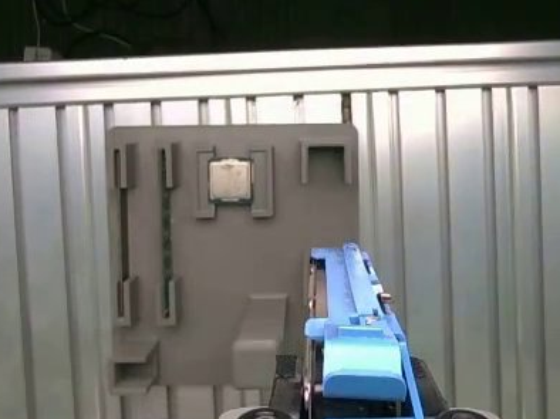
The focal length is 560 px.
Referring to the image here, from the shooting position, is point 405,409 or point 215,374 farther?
point 215,374

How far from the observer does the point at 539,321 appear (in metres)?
0.472

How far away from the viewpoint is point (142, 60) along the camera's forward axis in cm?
46.5

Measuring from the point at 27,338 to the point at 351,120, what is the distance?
0.329m

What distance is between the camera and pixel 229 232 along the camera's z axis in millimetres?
469

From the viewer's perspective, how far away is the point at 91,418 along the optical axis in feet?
1.642

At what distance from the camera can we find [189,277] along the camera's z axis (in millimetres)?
475

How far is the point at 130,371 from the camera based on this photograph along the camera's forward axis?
1.516 feet

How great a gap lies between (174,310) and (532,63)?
35.8 cm

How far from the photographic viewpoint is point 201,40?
1268 mm

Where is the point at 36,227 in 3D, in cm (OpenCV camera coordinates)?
(-20.2, 1.4, 48.6)

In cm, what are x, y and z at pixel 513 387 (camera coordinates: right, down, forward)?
(20.1, 15.2, 47.9)

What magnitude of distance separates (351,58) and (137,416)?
1.155 ft

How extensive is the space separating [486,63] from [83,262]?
1.238 ft

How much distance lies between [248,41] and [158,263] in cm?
89.5

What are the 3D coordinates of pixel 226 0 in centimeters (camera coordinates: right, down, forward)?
(-12.0, -47.4, 125.2)

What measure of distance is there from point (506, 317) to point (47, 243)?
39.2cm

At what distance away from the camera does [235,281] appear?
474mm

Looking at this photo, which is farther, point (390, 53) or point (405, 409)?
point (390, 53)

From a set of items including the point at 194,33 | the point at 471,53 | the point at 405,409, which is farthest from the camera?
the point at 194,33

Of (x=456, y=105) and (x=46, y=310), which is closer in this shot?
(x=456, y=105)

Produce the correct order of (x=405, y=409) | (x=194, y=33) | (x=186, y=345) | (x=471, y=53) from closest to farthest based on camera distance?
(x=405, y=409) → (x=471, y=53) → (x=186, y=345) → (x=194, y=33)

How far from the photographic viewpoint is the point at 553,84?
45.2cm
